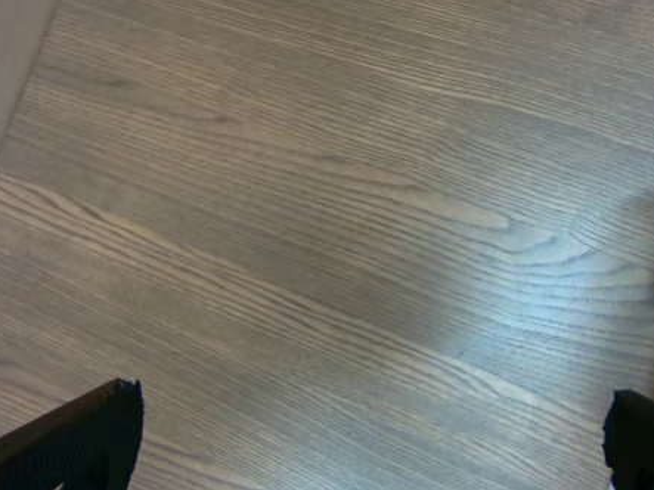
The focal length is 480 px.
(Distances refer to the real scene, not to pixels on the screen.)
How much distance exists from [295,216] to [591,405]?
0.939 ft

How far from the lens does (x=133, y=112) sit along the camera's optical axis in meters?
0.470

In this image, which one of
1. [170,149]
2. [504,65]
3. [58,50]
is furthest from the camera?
[58,50]

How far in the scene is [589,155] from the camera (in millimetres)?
370

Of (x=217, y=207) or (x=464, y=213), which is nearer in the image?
(x=464, y=213)

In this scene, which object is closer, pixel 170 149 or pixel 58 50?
pixel 170 149

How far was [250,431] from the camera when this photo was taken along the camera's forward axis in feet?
1.382

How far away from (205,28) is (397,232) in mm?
265

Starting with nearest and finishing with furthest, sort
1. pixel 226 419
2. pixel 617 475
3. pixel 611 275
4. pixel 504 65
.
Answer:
pixel 617 475
pixel 611 275
pixel 504 65
pixel 226 419

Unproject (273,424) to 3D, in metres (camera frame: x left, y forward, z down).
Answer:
(0.044, 0.417, 0.153)

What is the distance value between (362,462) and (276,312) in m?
0.144

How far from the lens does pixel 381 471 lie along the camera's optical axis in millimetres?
392

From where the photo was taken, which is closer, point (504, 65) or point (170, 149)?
point (504, 65)

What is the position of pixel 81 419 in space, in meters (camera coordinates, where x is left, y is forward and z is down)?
(0.039, 0.082, 0.028)

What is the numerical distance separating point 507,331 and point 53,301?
414 millimetres

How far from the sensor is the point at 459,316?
1.267 feet

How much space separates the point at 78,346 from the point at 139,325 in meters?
0.064

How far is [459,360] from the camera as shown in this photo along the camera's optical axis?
38.4cm

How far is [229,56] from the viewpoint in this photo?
17.76 inches

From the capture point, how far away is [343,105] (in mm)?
422

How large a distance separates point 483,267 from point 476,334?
55mm

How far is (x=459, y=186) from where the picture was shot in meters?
0.393

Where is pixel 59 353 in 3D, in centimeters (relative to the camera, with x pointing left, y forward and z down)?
(24.7, 47.0, 10.1)
